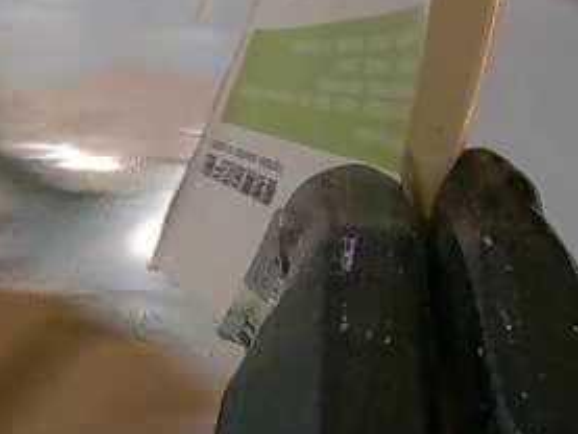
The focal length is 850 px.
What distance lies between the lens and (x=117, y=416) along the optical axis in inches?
9.72

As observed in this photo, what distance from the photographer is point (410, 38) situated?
0.099 meters

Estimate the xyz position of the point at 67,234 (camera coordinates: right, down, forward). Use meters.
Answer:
(-0.082, 0.006, 0.328)

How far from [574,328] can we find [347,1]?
0.084 m

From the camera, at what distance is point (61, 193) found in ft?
1.128

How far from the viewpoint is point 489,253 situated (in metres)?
0.073

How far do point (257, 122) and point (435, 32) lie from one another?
7.2 cm

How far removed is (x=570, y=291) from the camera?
6.9 cm

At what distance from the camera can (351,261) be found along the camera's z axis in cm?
7.2

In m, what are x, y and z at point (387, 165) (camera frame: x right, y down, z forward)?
(0.011, -0.006, 0.098)

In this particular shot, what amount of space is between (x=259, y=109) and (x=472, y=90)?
0.076 m

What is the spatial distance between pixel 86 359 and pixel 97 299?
0.157ft

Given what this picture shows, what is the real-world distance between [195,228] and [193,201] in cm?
1.1

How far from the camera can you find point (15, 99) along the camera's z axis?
435 millimetres

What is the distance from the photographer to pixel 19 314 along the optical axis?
27.3 cm

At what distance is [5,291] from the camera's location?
0.922 feet

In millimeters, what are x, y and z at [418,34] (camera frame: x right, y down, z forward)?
(15, -21, 96)
